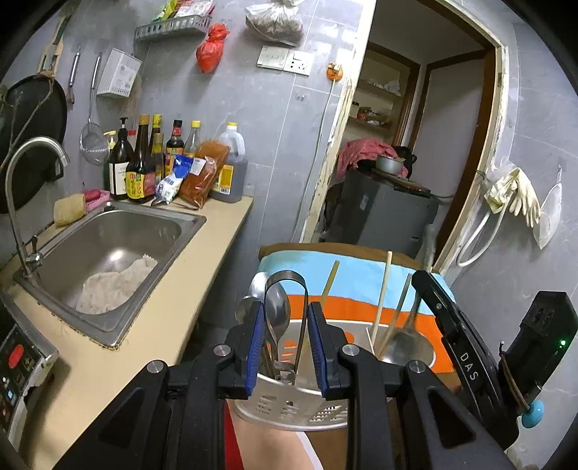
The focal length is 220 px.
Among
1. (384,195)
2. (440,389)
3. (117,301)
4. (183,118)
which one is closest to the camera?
(440,389)

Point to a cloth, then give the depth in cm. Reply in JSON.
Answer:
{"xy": [361, 278], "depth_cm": 45.3}

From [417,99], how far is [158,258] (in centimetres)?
220.5

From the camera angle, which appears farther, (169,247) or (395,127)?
(395,127)

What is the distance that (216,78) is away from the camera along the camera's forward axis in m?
0.538

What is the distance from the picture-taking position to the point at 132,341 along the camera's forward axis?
22.7cm

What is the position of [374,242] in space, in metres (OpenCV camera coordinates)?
(0.525, -0.058, 1.244)

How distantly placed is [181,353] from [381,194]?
1.150 meters

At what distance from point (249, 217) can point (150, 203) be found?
0.361m

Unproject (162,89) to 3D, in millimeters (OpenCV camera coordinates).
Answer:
(-436, -576, 538)

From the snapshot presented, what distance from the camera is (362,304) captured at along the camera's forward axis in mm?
390

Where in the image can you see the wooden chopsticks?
[380, 300]

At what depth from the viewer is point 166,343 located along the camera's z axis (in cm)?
24.5

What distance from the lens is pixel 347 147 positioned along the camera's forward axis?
169.8 centimetres

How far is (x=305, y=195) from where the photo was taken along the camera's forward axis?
2.495 ft

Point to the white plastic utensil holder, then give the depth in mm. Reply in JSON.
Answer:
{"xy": [289, 409], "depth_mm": 155}

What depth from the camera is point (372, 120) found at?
166.3 cm

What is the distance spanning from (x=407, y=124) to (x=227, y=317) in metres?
2.085

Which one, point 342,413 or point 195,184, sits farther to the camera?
point 195,184

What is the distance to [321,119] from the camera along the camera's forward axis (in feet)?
2.029
